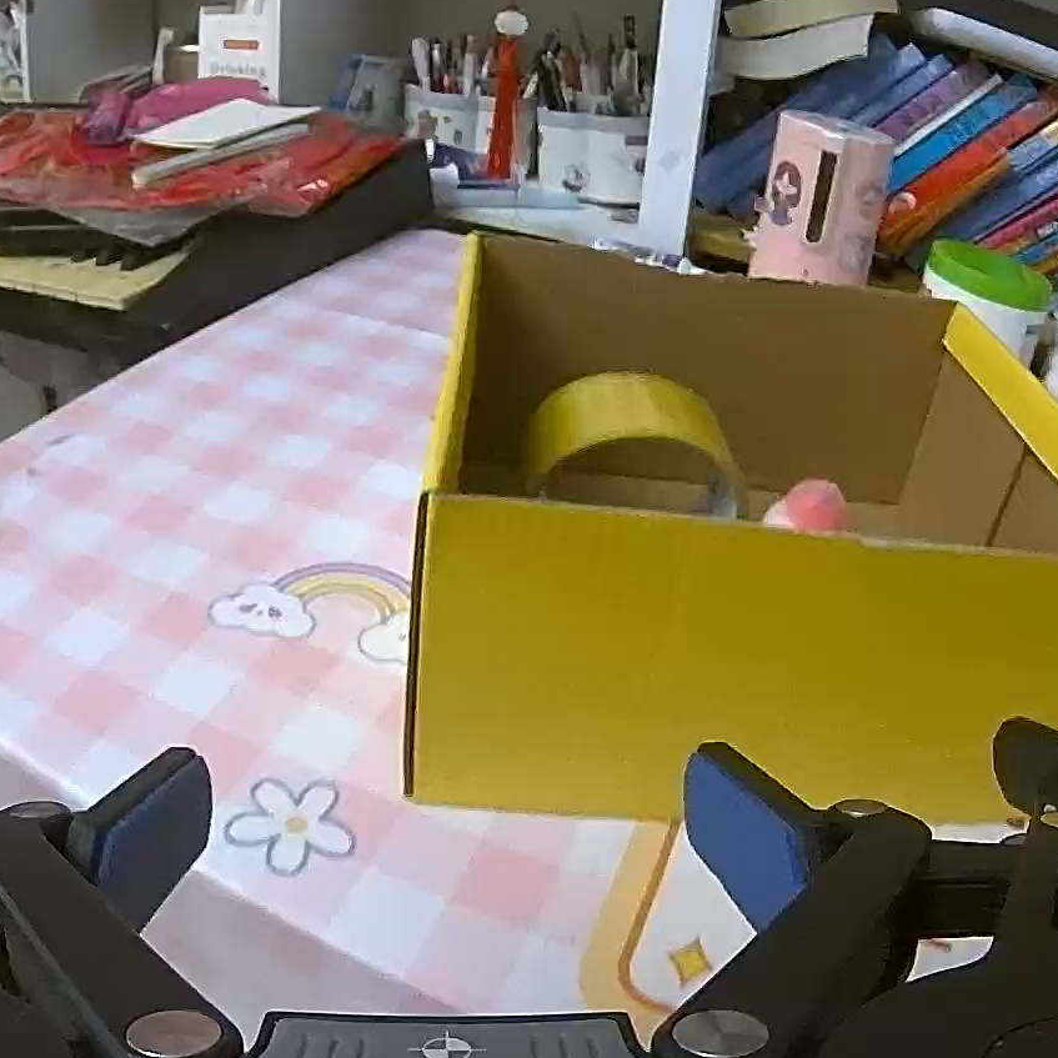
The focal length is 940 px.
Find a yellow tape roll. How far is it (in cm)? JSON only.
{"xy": [603, 410], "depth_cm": 34.4}
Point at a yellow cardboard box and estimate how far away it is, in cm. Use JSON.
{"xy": [596, 635], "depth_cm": 24.3}
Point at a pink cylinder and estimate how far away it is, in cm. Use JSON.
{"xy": [832, 166], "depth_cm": 53.0}
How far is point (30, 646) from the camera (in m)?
0.333
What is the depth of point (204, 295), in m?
0.600
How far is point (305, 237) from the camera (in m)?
0.656
